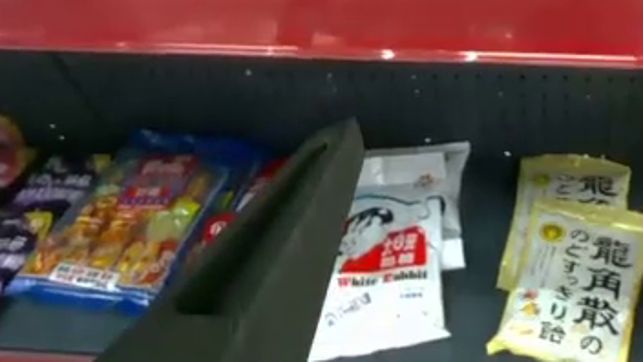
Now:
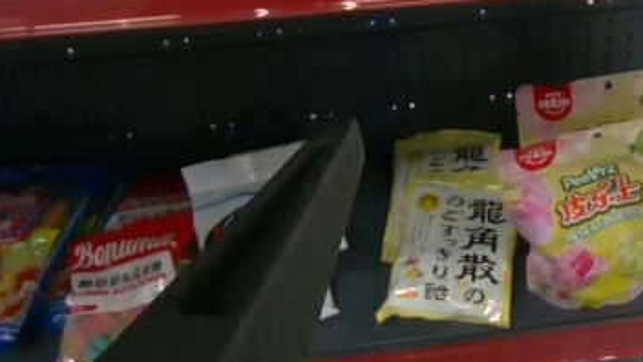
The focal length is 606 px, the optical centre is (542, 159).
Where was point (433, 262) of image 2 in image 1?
[552, 300]
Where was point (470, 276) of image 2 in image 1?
[589, 322]
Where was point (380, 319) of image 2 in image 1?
[491, 350]
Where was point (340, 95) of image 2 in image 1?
[475, 107]
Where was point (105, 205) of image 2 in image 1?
[240, 184]
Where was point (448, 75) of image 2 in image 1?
[587, 101]
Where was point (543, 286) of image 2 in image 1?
out of view
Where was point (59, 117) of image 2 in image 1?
[212, 94]
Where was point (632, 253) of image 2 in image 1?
out of view
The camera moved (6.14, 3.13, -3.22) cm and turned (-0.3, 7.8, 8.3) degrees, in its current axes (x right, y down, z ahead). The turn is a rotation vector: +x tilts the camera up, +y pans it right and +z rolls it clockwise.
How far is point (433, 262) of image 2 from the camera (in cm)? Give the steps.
Match in image 1: (552, 300)
Lens distortion: small
Corrected for the turn = (552, 300) rotated by (0.3, -7.8, -8.3) degrees = (490, 300)
Shift in x = 490 − 433 = 57 px
Pixels from centre = 490 − 542 = -52 px
Depth = (focal length × move right − pixels from centre × move ahead) ÷ shift = (606 × 6.14 − (-52) × (-3.22)) ÷ 57 = (3720.84 − 167.44) ÷ 57 = 3553.4 ÷ 57 = 62.3 cm
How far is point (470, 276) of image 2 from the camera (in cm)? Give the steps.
Match in image 1: (589, 322)
Lens distortion: small
Corrected for the turn = (589, 322) rotated by (0.3, -7.8, -8.3) degrees = (529, 315)
Shift in x = 529 − 470 = 59 px
Pixels from centre = 529 − 542 = -13 px
Depth = (focal length × move right − pixels from centre × move ahead) ÷ shift = (606 × 6.14 − (-13) × (-3.22)) ÷ 59 = (3720.84 − 41.86) ÷ 59 = 3678.98 ÷ 59 = 62.4 cm
